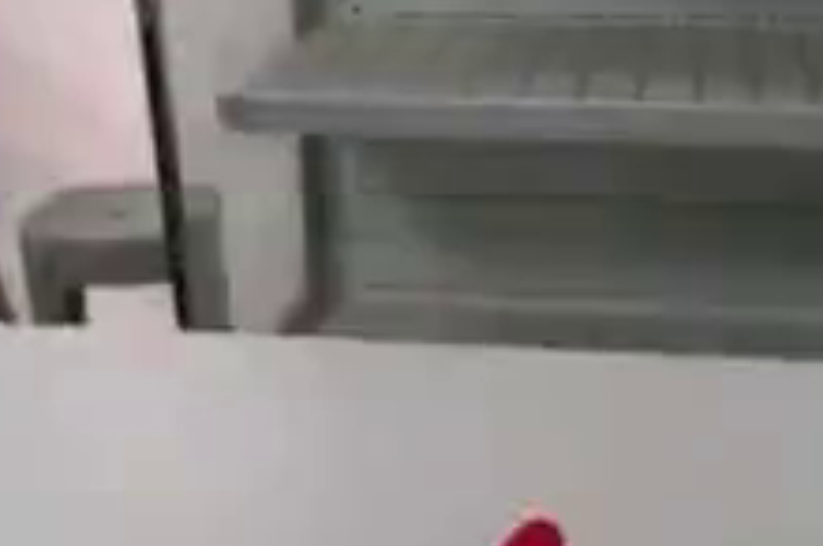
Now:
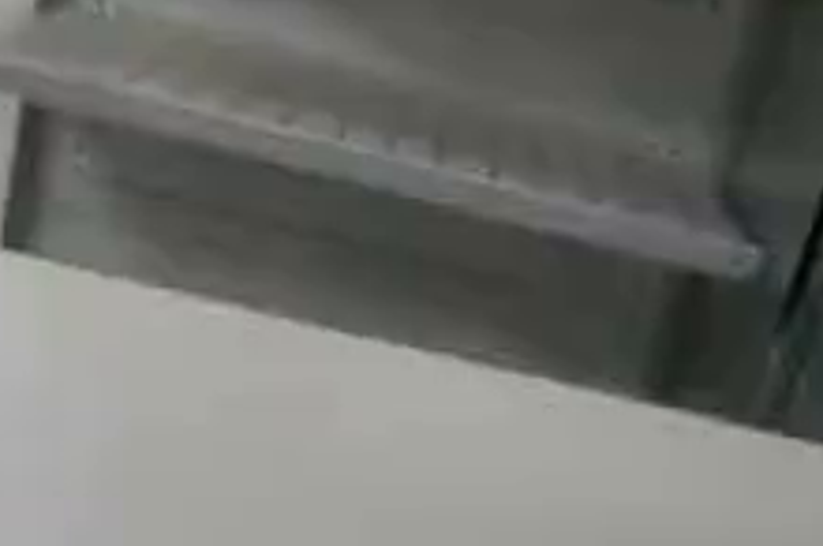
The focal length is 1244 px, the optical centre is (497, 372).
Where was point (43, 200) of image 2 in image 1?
[339, 229]
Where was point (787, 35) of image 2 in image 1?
out of view
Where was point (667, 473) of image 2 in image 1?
out of view
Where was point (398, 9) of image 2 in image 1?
out of view
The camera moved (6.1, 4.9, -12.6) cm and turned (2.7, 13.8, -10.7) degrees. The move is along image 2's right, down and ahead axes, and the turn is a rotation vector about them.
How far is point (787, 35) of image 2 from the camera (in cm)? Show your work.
In image 1: out of view, so can't triangulate
Estimated depth ≈ 152.9 cm
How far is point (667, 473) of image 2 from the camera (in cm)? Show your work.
In image 1: out of view, so can't triangulate
Estimated depth ≈ 60.4 cm
